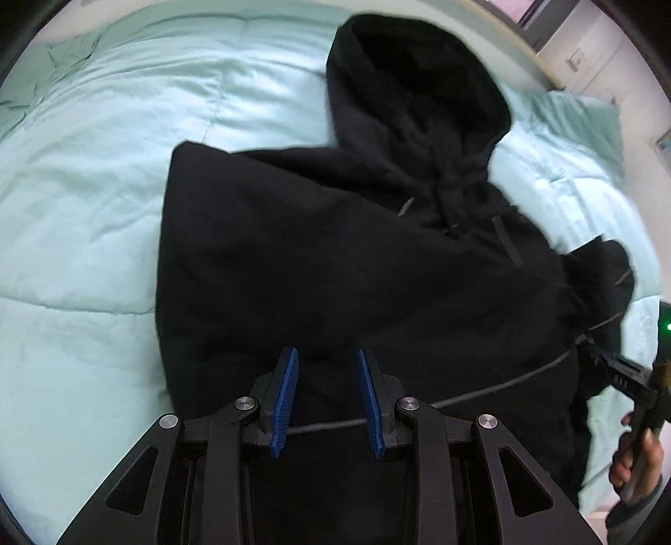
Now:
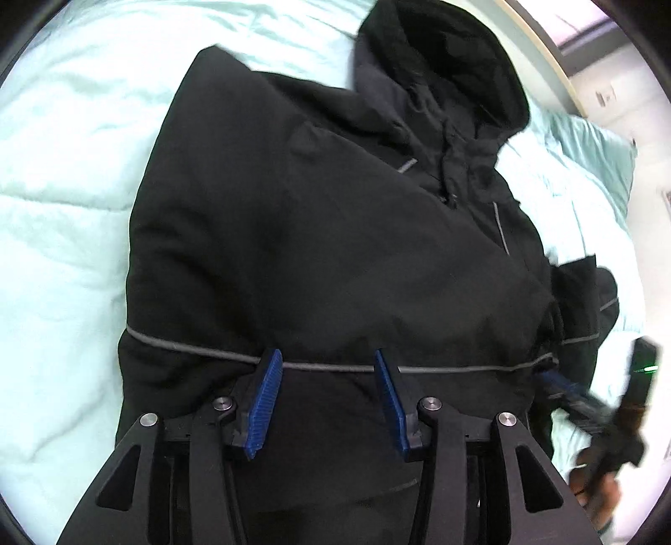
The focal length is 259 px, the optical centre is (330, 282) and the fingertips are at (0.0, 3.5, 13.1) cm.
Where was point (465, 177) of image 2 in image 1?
[462, 200]
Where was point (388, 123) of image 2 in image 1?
[378, 173]
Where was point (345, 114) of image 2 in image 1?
[333, 174]
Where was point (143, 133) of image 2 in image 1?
[147, 232]
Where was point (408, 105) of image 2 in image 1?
[393, 143]
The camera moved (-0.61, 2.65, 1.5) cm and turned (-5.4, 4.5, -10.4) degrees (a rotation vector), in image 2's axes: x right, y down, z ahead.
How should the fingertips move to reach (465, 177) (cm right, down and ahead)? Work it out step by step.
Same point in image 1: (462, 200)
Lens distortion: too large to triangulate
Estimated depth ≈ 24.1 cm
Right of the camera ≈ 14.9 cm
Down from the camera ≈ -11.6 cm
From the fingertips = (right, down, depth) - fingertips = (14.9, -11.6, 24.1) - (0.0, 3.5, 13.1) = (14.9, -15.1, 11.0) cm
Is that point where the fingertips would close? no
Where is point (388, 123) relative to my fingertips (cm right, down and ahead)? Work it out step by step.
Same point in image 1: (378, 173)
Lens distortion: too large to triangulate
Estimated depth ≈ 19.5 cm
Right of the camera ≈ 5.2 cm
Down from the camera ≈ -14.1 cm
From the fingertips = (right, down, depth) - fingertips = (5.2, -14.1, 19.5) - (0.0, 3.5, 13.1) = (5.2, -17.6, 6.4) cm
Is that point where the fingertips would close? no
